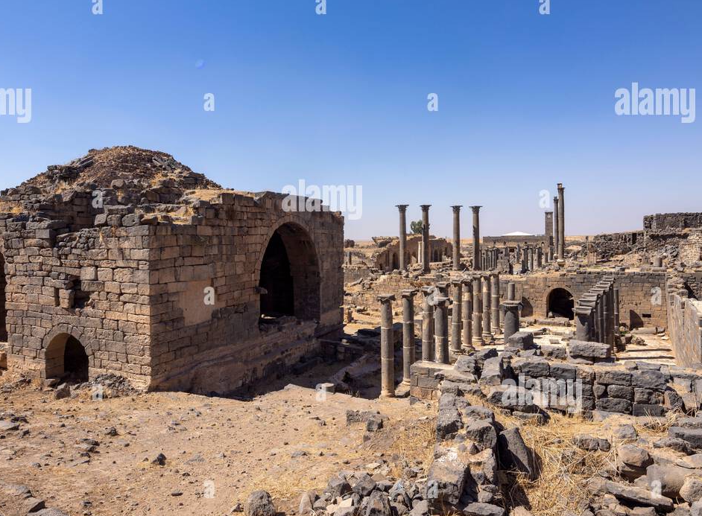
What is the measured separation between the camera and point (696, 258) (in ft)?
98.5

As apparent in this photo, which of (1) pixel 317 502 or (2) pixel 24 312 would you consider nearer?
(1) pixel 317 502

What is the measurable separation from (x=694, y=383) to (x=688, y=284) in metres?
17.4

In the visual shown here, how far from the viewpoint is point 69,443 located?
7.74m

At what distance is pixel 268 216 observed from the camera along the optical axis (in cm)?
1477

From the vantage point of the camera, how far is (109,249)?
416 inches

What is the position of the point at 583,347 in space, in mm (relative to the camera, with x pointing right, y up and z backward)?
(3975, -1519, -8765)

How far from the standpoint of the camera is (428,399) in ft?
32.8

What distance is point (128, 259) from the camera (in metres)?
10.3

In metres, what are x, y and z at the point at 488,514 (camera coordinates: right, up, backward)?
(1.14, -2.14, -4.29)

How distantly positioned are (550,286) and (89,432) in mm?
20550

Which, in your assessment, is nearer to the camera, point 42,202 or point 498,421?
point 498,421

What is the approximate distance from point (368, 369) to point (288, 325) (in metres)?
2.88

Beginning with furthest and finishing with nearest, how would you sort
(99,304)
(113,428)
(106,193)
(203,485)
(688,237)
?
(688,237) → (106,193) → (99,304) → (113,428) → (203,485)

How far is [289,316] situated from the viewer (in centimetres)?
1791

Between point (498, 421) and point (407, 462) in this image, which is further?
point (498, 421)

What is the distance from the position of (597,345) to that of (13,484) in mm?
8841

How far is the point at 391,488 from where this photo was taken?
193 inches

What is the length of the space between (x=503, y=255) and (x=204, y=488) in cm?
3910

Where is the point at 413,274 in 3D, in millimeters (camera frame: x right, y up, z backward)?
(3760, -966, -30557)

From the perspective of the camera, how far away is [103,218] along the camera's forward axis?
1069 cm

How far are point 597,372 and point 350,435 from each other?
3.77 meters

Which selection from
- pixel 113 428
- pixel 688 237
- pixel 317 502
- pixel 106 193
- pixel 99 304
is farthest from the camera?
pixel 688 237
